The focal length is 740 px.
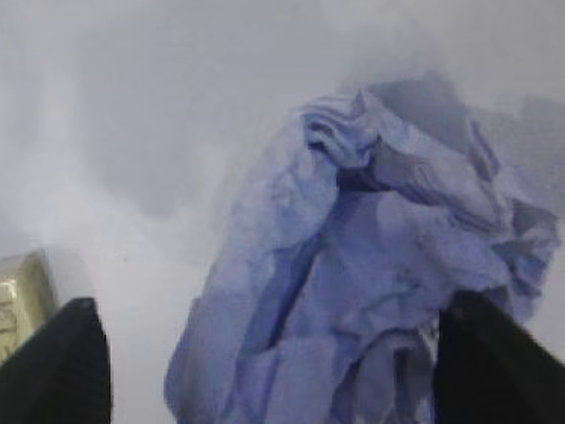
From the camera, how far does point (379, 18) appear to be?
143mm

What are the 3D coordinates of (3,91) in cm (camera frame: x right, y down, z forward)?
(-5.8, -2.5, 15.5)

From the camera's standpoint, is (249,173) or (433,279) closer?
(433,279)

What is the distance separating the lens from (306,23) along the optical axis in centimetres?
14.5

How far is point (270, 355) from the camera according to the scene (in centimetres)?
11.1

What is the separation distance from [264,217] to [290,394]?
2.8 cm

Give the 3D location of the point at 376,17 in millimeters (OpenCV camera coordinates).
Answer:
(18, -38, 143)

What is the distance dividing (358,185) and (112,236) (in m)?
0.061

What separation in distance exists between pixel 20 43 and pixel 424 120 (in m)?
0.084

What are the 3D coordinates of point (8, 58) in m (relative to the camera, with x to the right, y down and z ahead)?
(-0.057, -0.032, 0.153)

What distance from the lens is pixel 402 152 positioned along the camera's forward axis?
127mm

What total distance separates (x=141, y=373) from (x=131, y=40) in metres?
0.074

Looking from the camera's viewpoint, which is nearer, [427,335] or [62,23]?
[427,335]

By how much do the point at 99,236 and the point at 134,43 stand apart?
0.043 metres

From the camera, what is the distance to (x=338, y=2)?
0.143 m

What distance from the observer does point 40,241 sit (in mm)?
163

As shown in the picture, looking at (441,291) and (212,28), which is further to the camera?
(212,28)

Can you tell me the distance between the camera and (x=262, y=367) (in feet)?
0.362

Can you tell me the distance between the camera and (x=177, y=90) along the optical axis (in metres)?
0.151

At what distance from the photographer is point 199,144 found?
0.154 metres
